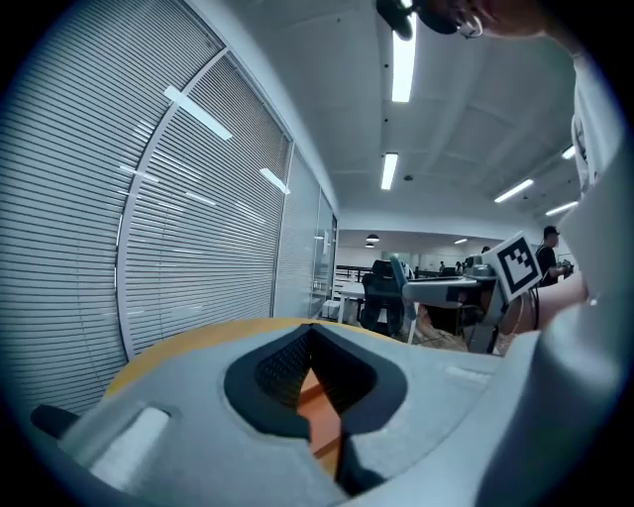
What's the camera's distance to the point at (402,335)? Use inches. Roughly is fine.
Around 84 in.
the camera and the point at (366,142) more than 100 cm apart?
yes
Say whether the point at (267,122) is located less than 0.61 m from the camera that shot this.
no
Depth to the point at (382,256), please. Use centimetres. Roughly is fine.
Depth: 557 cm.
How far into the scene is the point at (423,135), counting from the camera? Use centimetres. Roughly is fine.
Roughly 220 cm from the viewpoint.
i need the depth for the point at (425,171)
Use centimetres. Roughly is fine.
325 cm from the camera.
